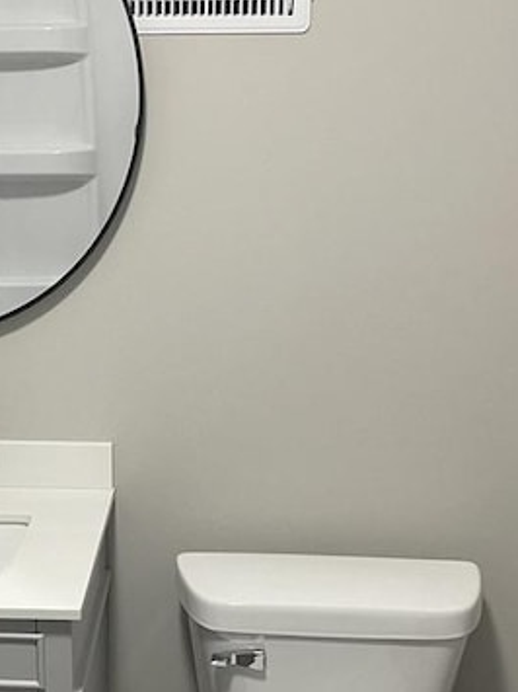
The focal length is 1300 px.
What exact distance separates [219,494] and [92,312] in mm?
353

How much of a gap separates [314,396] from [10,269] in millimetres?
506

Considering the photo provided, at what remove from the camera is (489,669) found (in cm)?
214

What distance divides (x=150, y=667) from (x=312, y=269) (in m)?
0.71

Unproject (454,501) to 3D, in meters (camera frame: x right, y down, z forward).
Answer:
(0.31, 0.25, 2.08)

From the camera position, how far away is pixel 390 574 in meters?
1.95

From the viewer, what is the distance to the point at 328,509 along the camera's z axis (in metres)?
2.08

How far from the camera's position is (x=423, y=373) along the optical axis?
2.03m

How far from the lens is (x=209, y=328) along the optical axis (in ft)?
6.59

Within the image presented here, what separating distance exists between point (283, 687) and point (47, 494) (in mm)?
483

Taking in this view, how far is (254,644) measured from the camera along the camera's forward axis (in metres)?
1.86

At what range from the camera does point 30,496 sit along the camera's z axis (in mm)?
2018

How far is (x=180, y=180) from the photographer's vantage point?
196cm

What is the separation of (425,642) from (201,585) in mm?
332

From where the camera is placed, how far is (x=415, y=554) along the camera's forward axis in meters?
2.09

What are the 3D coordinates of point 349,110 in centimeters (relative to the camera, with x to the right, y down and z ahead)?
(13, -34, 195)

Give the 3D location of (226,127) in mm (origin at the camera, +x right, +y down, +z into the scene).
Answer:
(-50, -314, 1945)

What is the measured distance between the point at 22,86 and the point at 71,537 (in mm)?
661
